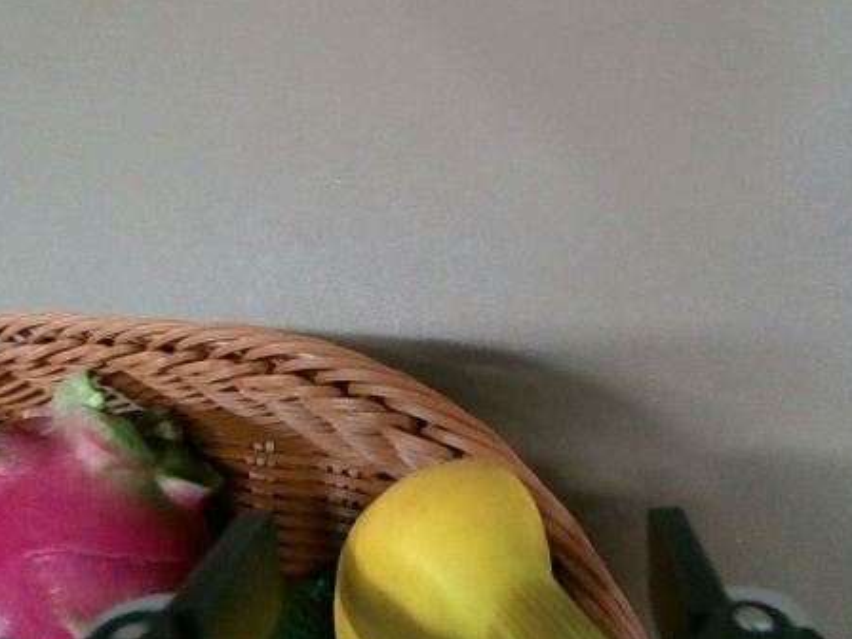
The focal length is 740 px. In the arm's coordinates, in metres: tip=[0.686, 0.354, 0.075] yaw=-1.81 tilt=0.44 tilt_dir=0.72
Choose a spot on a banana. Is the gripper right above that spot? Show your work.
Banana: at (463, 601)
Going straight down, the gripper lands at: (464, 537)
Offset right in the picture: about 0.019 m
Offset up in the picture: about 0.001 m
Picture right, in the arm's axes = (cos(yaw), sin(yaw)) = (cos(-1.81), sin(-1.81)) = (-0.237, -0.972)
Picture up, in the arm's axes = (-sin(yaw), cos(yaw)) = (0.972, -0.237)
Move = offset right * picture right + offset up * picture up = 0.019 * (-0.237, -0.972) + 0.001 * (0.972, -0.237) = (-0.004, -0.019) m
New position = tip + move = (0.686, 0.354) + (-0.004, -0.019) = (0.682, 0.335) m
Length of the move = sqrt((-0.004)^2 + (-0.019)^2) = 0.019 m
Lined up (within 0.02 m)? 0.019 < 0.02, so yes
